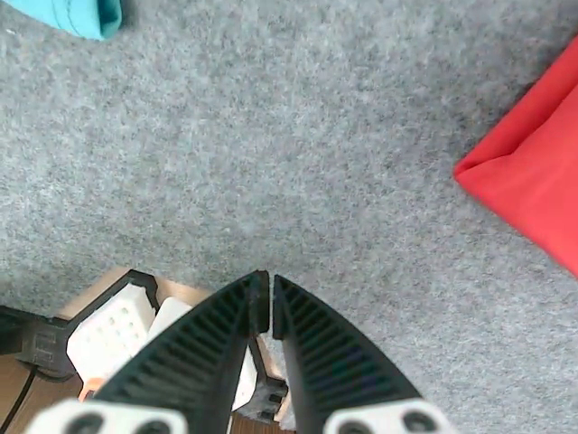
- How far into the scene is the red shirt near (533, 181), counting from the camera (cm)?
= 17.7
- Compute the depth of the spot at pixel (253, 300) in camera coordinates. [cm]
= 11.9
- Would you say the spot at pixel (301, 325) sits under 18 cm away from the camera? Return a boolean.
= True
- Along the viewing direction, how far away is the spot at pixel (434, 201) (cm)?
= 20.3
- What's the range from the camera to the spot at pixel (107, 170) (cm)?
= 20.1
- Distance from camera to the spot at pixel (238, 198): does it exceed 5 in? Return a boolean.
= True
